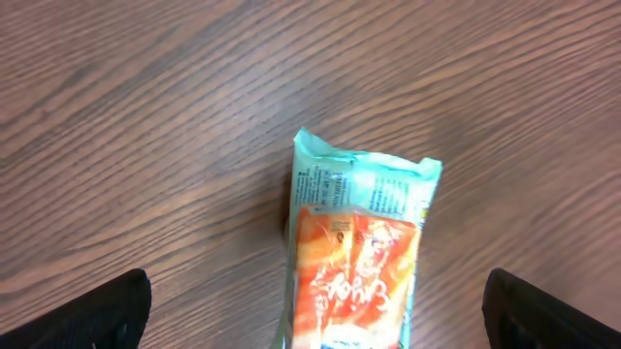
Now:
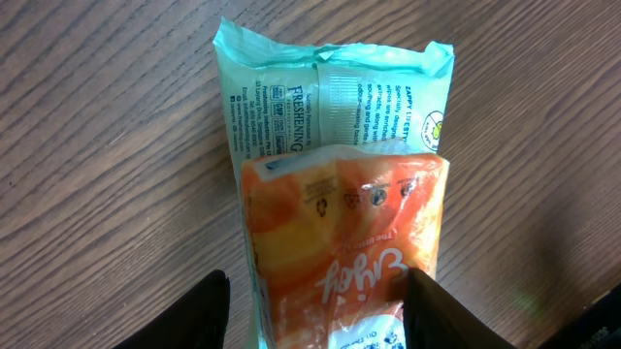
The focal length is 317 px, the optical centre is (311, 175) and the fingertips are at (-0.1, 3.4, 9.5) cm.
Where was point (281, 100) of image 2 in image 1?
[329, 179]
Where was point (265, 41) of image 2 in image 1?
[325, 144]
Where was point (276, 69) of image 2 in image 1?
[328, 160]
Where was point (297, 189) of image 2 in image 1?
[327, 222]
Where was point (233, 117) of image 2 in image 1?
[298, 184]
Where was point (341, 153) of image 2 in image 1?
[357, 210]
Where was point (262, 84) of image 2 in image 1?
[319, 168]
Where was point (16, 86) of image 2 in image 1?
[144, 137]
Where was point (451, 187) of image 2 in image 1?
[448, 267]
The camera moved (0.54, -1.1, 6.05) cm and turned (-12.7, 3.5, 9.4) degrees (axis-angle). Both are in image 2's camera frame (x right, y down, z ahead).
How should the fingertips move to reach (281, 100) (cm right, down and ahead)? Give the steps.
Same point in image 1: (329, 179)
Lens distortion: small
Corrected for the turn = (329, 179) rotated by (12.7, -3.5, -9.4) degrees = (304, 107)
Disparity in x = 304 - 281 = 23 px
Pixels from centre = 304 - 311 = -7 px
Depth = (focal length · move right - pixels from centre · move ahead) / disparity = (317 · 0.54 - (-7) · 6.05) / 23 = (171.18 - (-42.35)) / 23 = 213.53 / 23 = 9.3 cm
Right of the camera = (x - centre x) · depth / focal length = (281 - 311) · 9.3 / 317 = -0.9 cm
Down from the camera = (y - centre y) · depth / focal length = (100 - 175) · 9.3 / 317 = -2.2 cm
From the fingertips = (right, down, depth) - fingertips = (-0.9, -2.2, 9.3) - (-0.1, 3.4, 9.5) = (-0.8, -5.6, -0.2) cm
Is that point where the fingertips would close? no
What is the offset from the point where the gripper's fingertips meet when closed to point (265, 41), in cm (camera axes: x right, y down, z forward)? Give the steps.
Same point in image 1: (325, 144)
Lens distortion: small
Corrected for the turn = (325, 144) rotated by (12.7, -3.5, -9.4) degrees = (294, 70)
Disparity in x = 294 - 265 = 29 px
Pixels from centre = 294 - 311 = -17 px
Depth = (focal length · move right - pixels from centre · move ahead) / disparity = (317 · 0.54 - (-17) · 6.05) / 29 = (171.18 - (-102.85)) / 29 = 274.03 / 29 = 9.4 cm
Right of the camera = (x - centre x) · depth / focal length = (265 - 311) · 9.4 / 317 = -1.4 cm
Down from the camera = (y - centre y) · depth / focal length = (41 - 175) · 9.4 / 317 = -4.0 cm
From the fingertips = (right, down, depth) - fingertips = (-1.4, -4.0, 9.4) - (-0.1, 3.4, 9.5) = (-1.3, -7.4, -0.1) cm
Is that point where the fingertips would close? no
